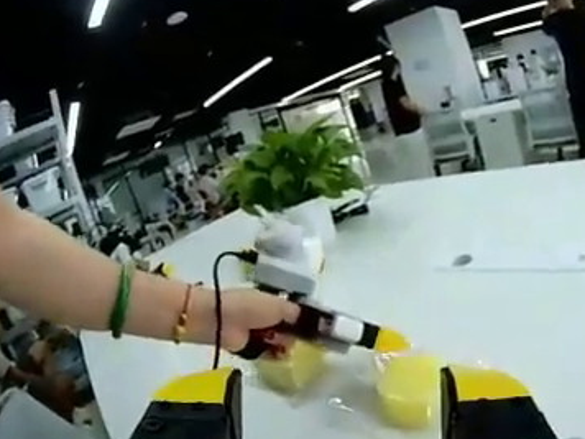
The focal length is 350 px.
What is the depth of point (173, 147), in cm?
533.9
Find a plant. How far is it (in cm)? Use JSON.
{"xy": [293, 168], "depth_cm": 83.1}
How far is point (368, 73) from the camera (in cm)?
510.4
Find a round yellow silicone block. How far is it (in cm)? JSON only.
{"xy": [409, 382], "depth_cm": 30.4}
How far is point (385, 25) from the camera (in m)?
5.070
